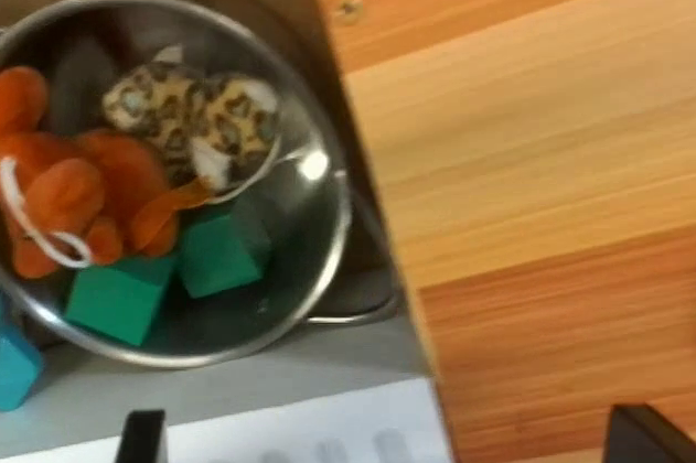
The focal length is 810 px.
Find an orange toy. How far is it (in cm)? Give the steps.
Position in the image: (87, 198)
Endpoints: (13, 265), (103, 129)
Span in the image = sqrt((103 - 13)**2 + (265 - 129)**2) = 163 px
Physical span ~ 5.5 cm
Distance = focal length * physical span / span in the image = 810 * 5.5 / 163 = 27.3 cm
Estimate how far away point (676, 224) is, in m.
0.202
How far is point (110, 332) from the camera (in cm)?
29.3
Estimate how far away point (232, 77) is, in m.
0.268
